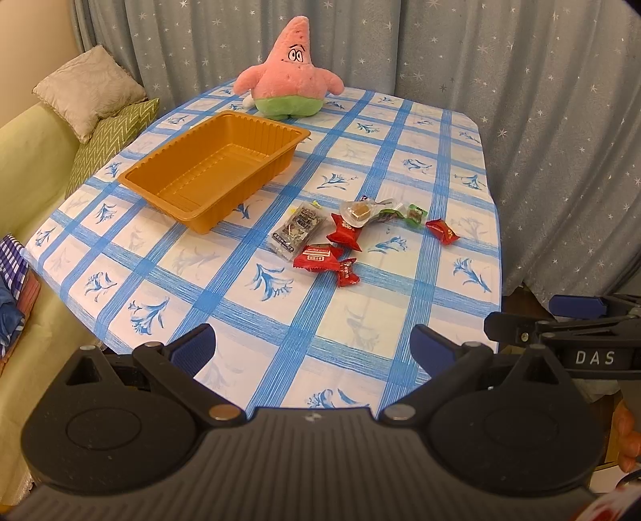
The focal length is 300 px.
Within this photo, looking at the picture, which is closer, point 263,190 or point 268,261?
point 268,261

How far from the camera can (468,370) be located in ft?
0.242

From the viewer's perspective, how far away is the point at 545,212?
32.83 inches

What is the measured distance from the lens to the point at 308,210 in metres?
0.398

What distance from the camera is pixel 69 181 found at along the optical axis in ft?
3.101

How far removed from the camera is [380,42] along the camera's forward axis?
0.663 meters

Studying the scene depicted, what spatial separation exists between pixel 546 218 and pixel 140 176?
1216mm

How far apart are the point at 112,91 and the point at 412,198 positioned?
1.313 meters

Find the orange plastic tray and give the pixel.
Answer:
[208, 198]

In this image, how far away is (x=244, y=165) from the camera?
521mm

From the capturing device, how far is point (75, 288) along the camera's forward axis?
0.338 m

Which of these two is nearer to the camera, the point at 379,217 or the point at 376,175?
the point at 379,217

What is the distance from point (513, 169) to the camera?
82.9 centimetres

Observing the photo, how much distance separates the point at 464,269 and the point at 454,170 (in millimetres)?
246

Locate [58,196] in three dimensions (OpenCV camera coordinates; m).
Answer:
(-1.147, -0.257, 0.964)

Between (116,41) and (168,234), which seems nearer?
(168,234)

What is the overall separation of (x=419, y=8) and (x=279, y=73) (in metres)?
0.492

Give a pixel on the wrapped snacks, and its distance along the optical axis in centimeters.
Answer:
[345, 235], 37.2 centimeters

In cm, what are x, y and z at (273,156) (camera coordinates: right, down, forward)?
(-5.8, -14.4, 42.4)
